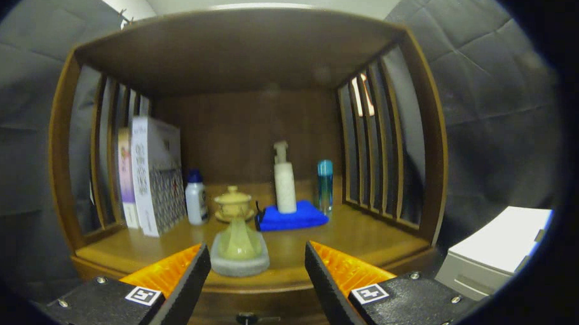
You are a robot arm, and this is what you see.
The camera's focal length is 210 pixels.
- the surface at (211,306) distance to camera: 16.8cm.
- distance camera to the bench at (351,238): 31.0cm.
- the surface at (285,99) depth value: 54.0cm.
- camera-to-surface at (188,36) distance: 21.8cm.
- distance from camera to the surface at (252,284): 19.4cm.
